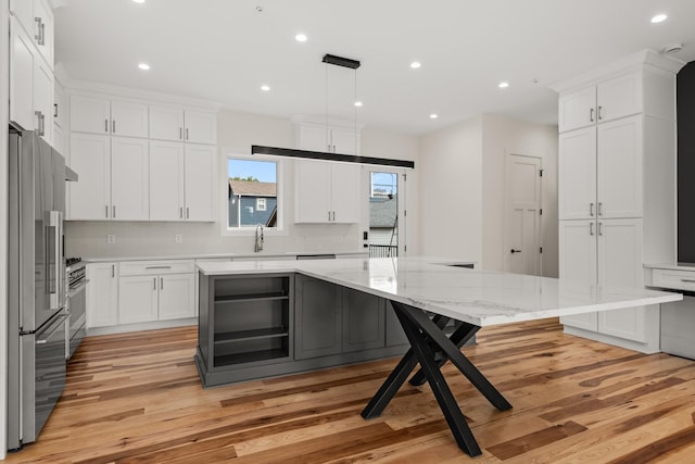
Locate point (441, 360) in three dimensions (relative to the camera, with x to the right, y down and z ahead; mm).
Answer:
(545, 743, 2381)

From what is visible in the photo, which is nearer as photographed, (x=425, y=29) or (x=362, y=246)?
(x=425, y=29)

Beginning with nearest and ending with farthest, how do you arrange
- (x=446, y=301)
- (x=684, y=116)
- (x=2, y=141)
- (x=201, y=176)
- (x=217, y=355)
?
(x=446, y=301), (x=2, y=141), (x=217, y=355), (x=684, y=116), (x=201, y=176)

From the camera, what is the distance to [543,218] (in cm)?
617

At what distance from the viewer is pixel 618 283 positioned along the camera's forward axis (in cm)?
397

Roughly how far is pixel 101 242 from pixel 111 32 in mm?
2455

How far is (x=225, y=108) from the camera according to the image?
5.41 metres

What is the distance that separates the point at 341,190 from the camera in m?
5.99

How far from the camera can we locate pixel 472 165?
19.0 ft

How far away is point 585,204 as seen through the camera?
13.9 ft

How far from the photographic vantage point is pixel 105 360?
11.6ft

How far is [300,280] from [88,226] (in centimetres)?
309

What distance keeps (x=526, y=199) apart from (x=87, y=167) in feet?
18.6

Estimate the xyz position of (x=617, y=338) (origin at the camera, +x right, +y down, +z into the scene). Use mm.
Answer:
(2639, 1041, 4016)

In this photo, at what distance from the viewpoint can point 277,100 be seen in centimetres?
510

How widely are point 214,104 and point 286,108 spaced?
0.90 meters

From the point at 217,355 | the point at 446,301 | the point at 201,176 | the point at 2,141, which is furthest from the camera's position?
the point at 201,176

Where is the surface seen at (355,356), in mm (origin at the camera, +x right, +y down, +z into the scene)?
(68, 1036, 3408)

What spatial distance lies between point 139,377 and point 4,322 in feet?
4.20

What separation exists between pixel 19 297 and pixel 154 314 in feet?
8.54

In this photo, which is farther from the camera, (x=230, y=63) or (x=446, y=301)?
(x=230, y=63)

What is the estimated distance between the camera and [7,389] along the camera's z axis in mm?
2053

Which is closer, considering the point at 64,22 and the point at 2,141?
the point at 2,141
